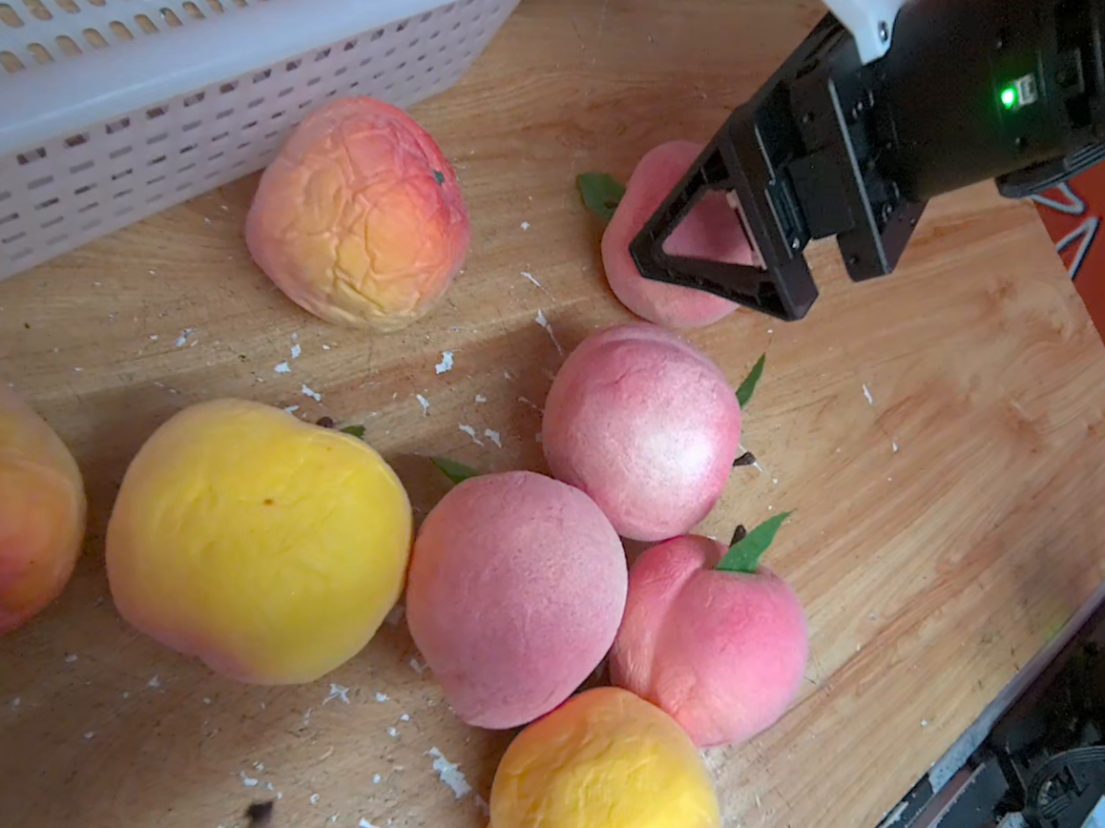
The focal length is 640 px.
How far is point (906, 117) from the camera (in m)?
0.208
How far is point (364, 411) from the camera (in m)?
0.253
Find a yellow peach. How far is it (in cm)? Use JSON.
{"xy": [262, 512], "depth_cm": 16.4}
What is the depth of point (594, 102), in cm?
34.5
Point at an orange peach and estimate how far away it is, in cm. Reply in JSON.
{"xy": [358, 218], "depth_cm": 20.3}
